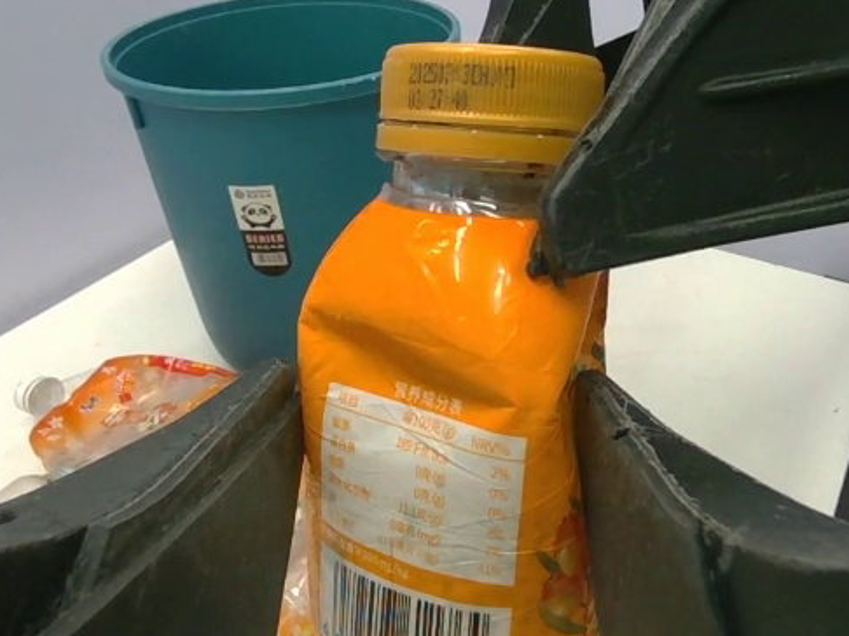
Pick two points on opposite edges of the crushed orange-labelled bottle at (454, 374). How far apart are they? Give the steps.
Real span: about 4.7 cm
Edge pixels: (300, 372), (569, 376)
Span in the image = sqrt((569 - 300)^2 + (376 - 372)^2) = 269 px
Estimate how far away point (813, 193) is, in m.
0.124
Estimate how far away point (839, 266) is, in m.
0.795
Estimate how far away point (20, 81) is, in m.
0.661
